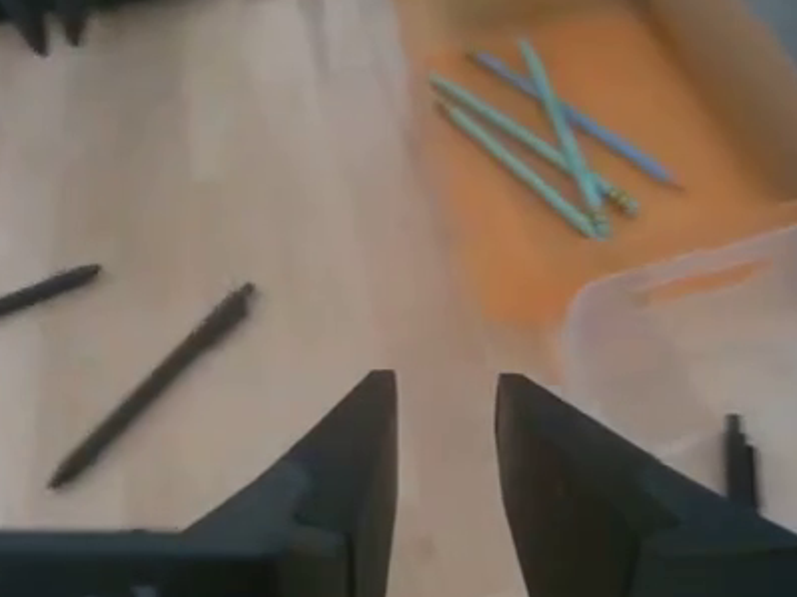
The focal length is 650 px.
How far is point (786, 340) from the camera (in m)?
0.326
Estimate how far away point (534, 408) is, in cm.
9.3
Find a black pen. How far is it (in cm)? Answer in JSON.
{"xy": [228, 314], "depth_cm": 36.9}
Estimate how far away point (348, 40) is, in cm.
50.4
